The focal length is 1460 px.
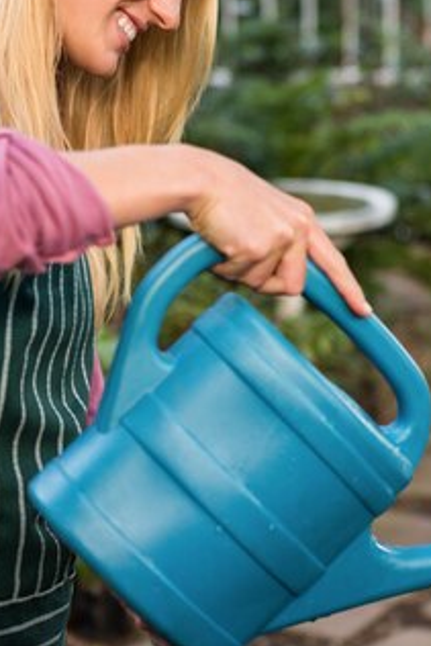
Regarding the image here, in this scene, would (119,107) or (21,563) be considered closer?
(21,563)

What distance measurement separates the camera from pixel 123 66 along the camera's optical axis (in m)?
1.41

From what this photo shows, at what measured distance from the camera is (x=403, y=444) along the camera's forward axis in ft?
3.66

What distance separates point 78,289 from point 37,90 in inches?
7.0

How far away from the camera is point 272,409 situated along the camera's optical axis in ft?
3.48

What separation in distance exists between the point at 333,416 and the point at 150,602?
19 cm

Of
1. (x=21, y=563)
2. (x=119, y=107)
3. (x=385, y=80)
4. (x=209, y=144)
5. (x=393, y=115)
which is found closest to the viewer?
(x=21, y=563)

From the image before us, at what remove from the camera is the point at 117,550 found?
1044mm

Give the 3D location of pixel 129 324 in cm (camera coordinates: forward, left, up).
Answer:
(108, 6, 0)

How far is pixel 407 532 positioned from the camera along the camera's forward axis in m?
3.93

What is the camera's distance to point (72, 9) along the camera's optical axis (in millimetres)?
1198

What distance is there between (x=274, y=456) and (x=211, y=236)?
17 cm

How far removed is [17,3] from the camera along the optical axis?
1.17 metres

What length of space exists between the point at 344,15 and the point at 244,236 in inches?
370

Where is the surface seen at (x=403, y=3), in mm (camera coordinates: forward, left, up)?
(10320, -1335, 2272)

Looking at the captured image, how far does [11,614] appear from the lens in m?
1.21

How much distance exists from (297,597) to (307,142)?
5.12 metres

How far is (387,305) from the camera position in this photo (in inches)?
236

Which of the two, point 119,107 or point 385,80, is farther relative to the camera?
point 385,80

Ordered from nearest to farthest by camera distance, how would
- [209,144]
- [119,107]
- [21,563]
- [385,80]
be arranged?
[21,563]
[119,107]
[209,144]
[385,80]

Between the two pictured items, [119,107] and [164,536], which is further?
[119,107]

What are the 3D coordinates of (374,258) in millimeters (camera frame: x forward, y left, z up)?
(5140, -563, 227)

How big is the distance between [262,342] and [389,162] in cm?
486
